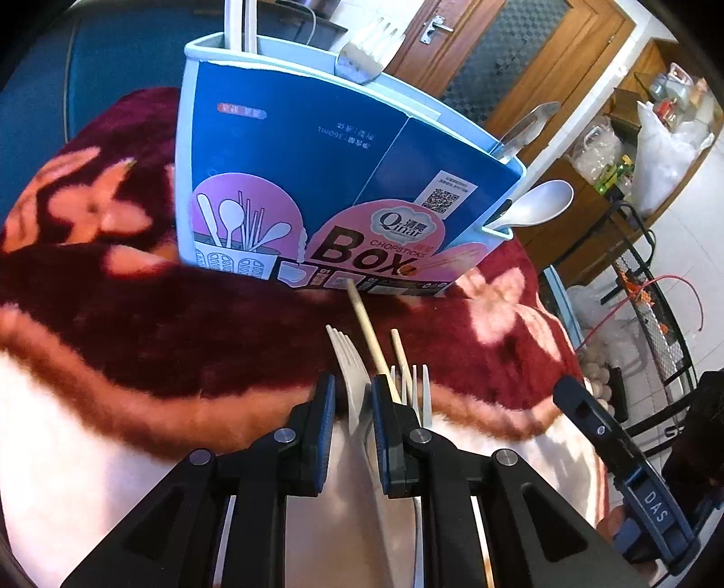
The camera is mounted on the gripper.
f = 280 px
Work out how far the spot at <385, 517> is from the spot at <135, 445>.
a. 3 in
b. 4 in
b.
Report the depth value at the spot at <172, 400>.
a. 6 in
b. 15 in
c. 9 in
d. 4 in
d.
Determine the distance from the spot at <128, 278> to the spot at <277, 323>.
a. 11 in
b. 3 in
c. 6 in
b.
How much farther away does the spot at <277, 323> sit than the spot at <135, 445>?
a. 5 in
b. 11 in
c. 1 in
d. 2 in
d.
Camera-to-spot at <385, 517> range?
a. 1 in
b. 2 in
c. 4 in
c.
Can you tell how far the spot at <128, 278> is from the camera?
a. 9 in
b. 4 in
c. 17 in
b.
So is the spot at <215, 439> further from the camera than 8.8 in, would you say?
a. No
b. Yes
a.
